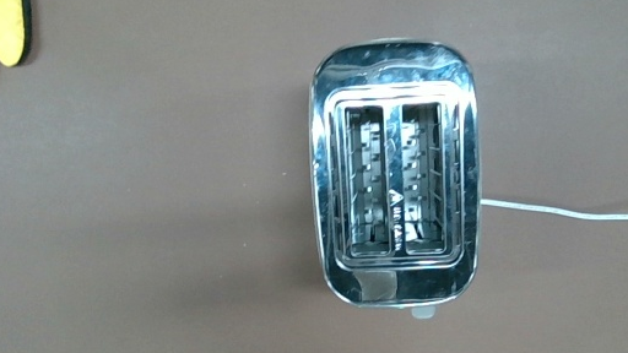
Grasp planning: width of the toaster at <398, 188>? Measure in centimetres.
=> 15.2
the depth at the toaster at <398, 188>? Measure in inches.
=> 17.3
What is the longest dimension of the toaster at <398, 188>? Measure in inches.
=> 9.7
